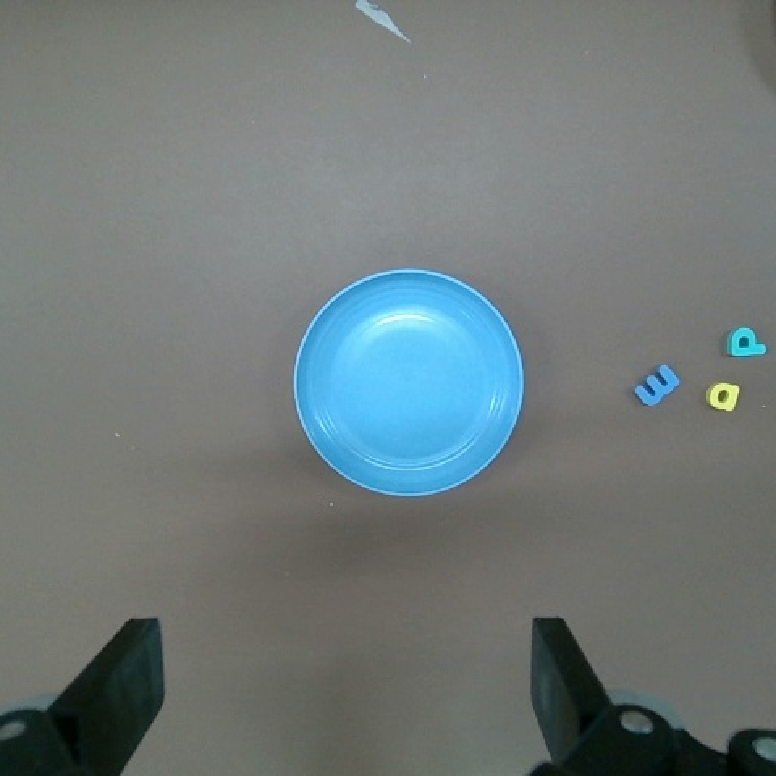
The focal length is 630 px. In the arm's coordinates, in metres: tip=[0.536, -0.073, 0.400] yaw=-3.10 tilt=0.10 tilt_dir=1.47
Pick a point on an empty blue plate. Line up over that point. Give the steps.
Empty blue plate: pixel (411, 382)
Where the gripper would land: (382, 383)
Error right in the picture ~ 0.026 m
Error up in the picture ~ 0.000 m
Picture right, in the arm's axes = (cos(yaw), sin(yaw)) = (cos(-3.10), sin(-3.10)) = (-0.999, -0.042)
Picture up, in the arm's axes = (-sin(yaw), cos(yaw)) = (0.042, -0.999)
Move = error right * picture right + error up * picture up = 0.026 * (-0.999, -0.042) + 0.000 * (0.042, -0.999) = (-0.026, -0.001) m
Target = tip + move = (0.536, -0.073) + (-0.026, -0.001) = (0.510, -0.074) m
Distance to move = sqrt((-0.026)**2 + (-0.001)**2) = 0.026 m
Lined up already (within 0.02 m)? 0.026 >= 0.02, so no
